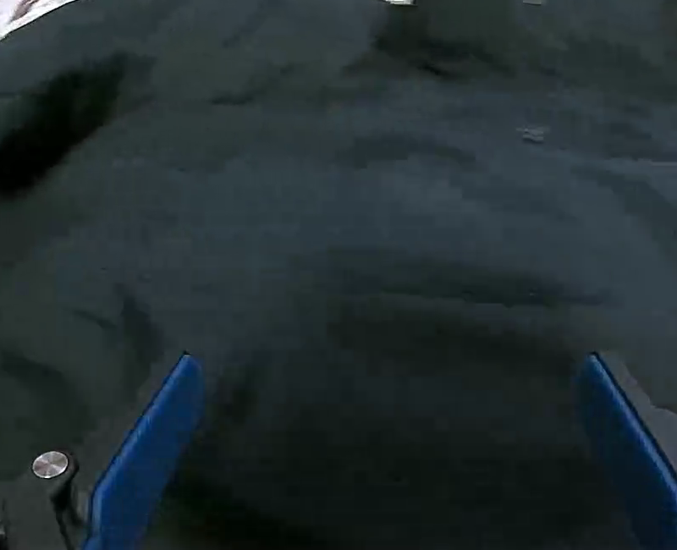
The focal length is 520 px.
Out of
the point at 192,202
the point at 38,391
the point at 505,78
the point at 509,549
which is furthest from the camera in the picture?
the point at 505,78

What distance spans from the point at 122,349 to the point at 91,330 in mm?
17

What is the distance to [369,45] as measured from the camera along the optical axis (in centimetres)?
30.2

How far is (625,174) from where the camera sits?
0.639 ft

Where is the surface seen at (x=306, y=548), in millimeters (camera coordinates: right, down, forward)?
(-11, 78, 134)

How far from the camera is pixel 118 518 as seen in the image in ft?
0.242

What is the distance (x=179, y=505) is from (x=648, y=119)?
262mm

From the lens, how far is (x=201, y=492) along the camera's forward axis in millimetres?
147

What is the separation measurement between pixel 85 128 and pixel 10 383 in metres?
0.143

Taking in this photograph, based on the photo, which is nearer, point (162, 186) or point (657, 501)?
point (657, 501)

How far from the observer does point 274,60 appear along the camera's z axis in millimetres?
274

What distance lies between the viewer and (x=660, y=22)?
228 millimetres

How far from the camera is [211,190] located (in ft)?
0.696

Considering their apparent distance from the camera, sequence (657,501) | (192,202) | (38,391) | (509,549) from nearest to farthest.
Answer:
(657,501)
(509,549)
(38,391)
(192,202)

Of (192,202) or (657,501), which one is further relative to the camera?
(192,202)

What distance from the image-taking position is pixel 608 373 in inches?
3.78

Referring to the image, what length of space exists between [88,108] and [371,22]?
187 mm

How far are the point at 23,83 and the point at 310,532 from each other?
0.251m

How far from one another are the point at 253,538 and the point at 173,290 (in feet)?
0.302

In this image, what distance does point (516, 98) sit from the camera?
0.828 feet

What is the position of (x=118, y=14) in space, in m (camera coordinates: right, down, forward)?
(-0.138, -0.153, 0.268)

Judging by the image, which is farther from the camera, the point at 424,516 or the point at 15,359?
the point at 15,359

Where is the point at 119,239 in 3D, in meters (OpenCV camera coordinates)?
(-0.090, -0.013, 0.201)
